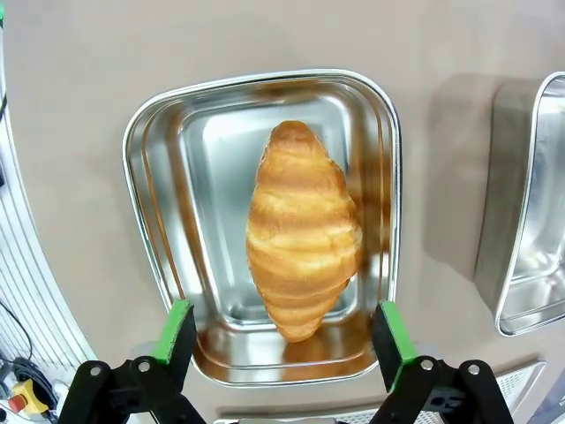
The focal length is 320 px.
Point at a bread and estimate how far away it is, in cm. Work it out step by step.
Pixel: (302, 230)
Edge pixels: (245, 232), (362, 232)
Size in pixels = 362 − 245 = 117 px
True size ≈ 6.6 cm
Distance = focal length × true size ÷ size in pixels = 320 × 6.6 ÷ 117 = 18.1 cm
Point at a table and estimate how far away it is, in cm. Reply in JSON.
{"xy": [71, 79], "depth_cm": 17.3}
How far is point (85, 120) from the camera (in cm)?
18.4
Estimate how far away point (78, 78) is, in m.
0.172
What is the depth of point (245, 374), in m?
0.198
